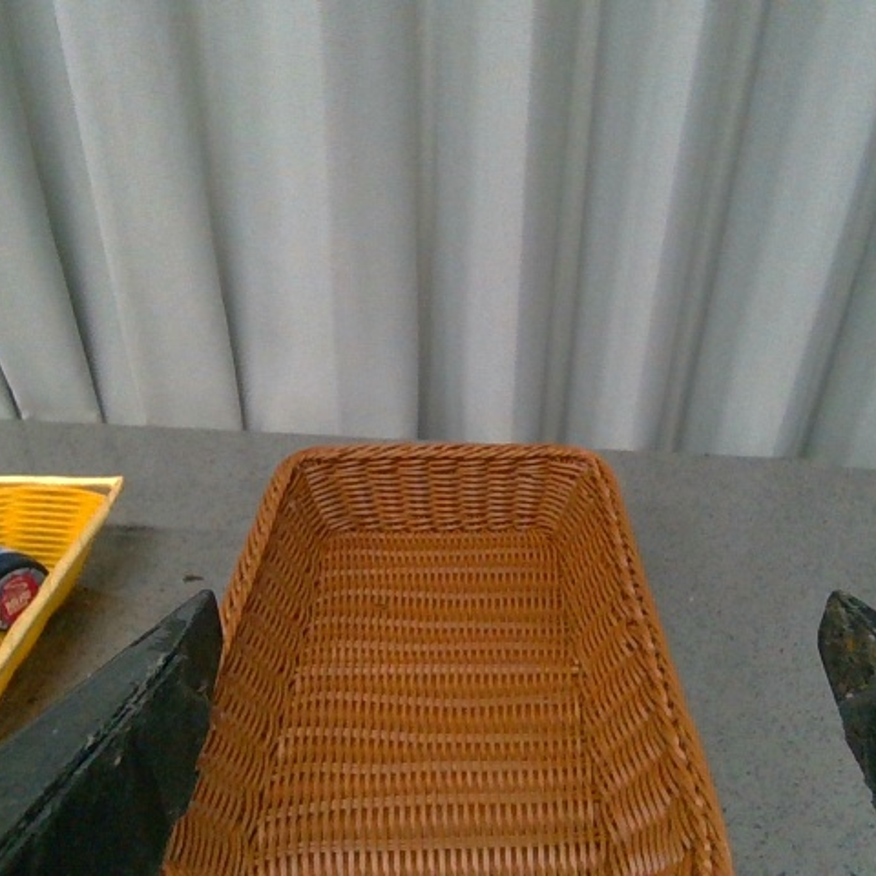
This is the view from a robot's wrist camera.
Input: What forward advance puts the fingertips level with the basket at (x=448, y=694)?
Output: about 21.5 centimeters
